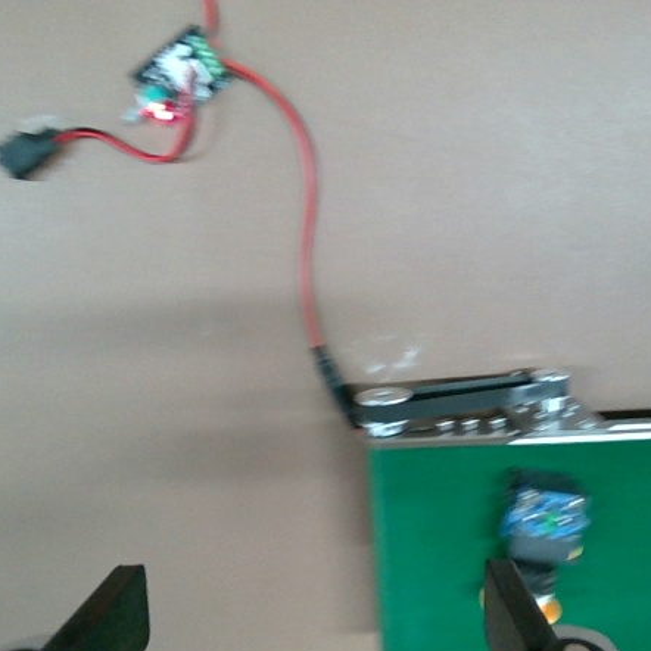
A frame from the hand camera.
How long is the black connector at column 21, row 153 in actual size?
A) 3.5 centimeters
B) 0.6 centimeters
C) 1.1 centimeters
D) 1.9 centimeters
Answer: A) 3.5 centimeters
